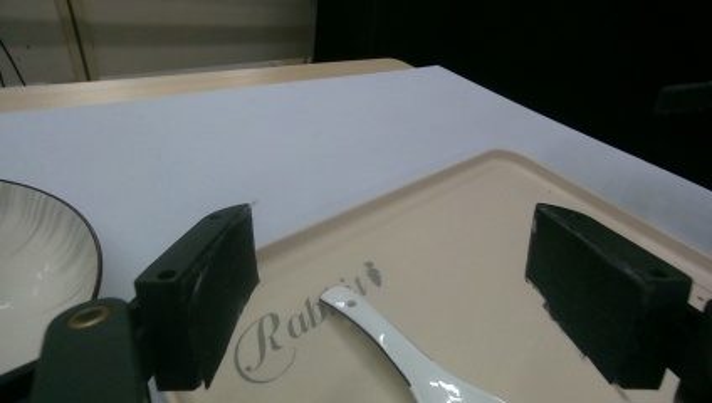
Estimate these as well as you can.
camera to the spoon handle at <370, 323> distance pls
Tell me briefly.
Looks like 20.0 centimeters.
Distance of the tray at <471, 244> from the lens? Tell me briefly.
27.3 centimeters, roughly.
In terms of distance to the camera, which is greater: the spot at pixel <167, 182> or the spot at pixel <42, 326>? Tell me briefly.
Farther: the spot at pixel <167, 182>
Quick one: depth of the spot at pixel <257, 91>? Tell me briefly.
Somewhere near 41.3 centimeters.
